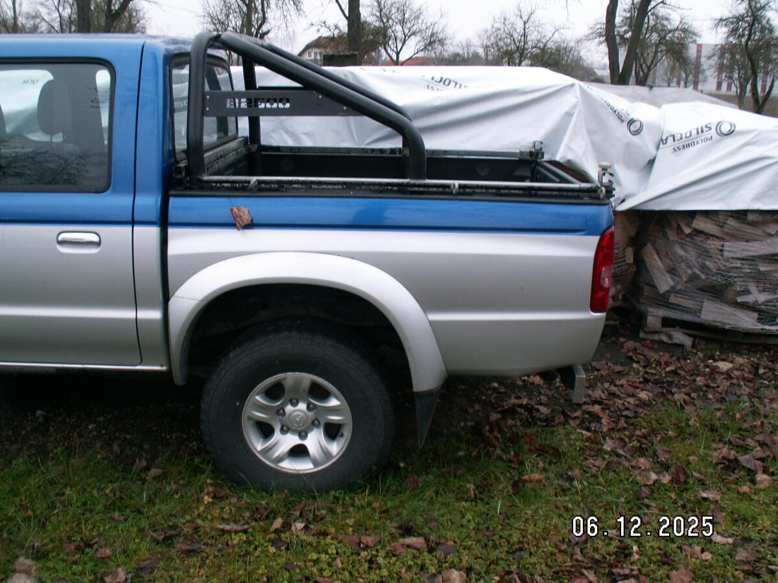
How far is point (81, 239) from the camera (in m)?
2.741
